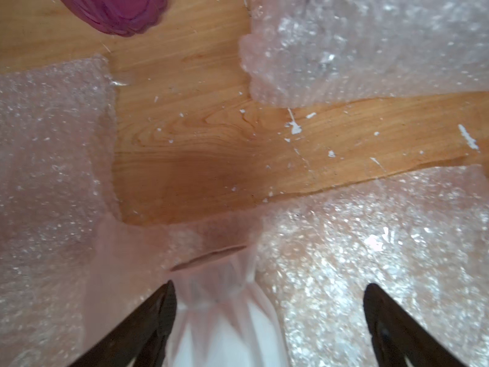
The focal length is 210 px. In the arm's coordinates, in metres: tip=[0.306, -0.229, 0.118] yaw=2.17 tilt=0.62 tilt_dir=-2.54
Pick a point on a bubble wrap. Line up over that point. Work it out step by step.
Bubble wrap: at (45, 125)
Where the gripper would land: (270, 252)
Offset right in the image: about -0.231 m
Offset up in the image: about 0.119 m
Image right, in the arm's axes = (cos(yaw), sin(yaw)) = (cos(2.17), sin(2.17)) = (-0.564, 0.826)
Image up, in the arm's axes = (-sin(yaw), cos(yaw)) = (-0.826, -0.564)
Move = offset right * image right + offset up * image up = -0.231 * (-0.564, 0.826) + 0.119 * (-0.826, -0.564) = (0.032, -0.258) m
New position = tip + move = (0.306, -0.229) + (0.032, -0.258) = (0.338, -0.487) m
Length of the move = sqrt(0.032^2 + (-0.258)^2) = 0.260 m
Lined up before the move (within 0.02 m)? 0.260 >= 0.02, so no
